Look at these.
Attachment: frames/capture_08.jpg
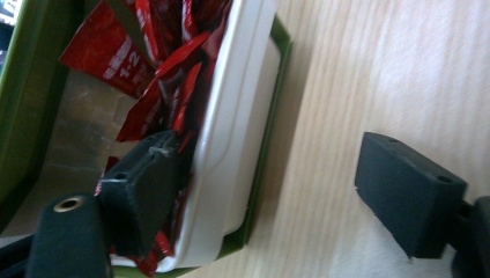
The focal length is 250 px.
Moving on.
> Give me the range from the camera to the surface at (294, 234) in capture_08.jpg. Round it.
0.13 metres
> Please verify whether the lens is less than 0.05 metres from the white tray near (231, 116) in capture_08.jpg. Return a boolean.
False
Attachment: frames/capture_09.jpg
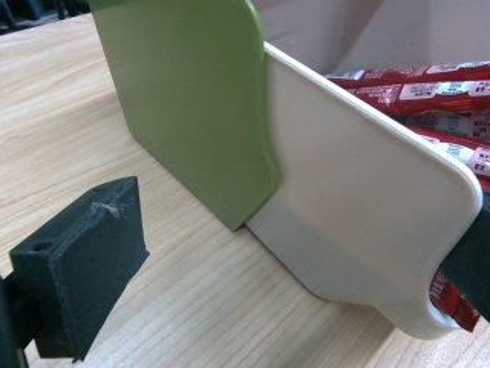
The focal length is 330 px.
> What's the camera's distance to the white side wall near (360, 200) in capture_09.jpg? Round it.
0.09 metres
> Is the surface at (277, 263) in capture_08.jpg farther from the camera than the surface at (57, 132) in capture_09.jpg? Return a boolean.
False
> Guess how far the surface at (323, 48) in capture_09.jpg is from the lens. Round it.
0.23 metres
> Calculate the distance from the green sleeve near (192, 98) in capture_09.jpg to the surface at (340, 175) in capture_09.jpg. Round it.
0.08 metres
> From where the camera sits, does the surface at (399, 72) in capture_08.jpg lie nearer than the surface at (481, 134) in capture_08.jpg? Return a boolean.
False
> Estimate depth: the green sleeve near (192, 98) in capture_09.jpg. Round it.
0.15 metres
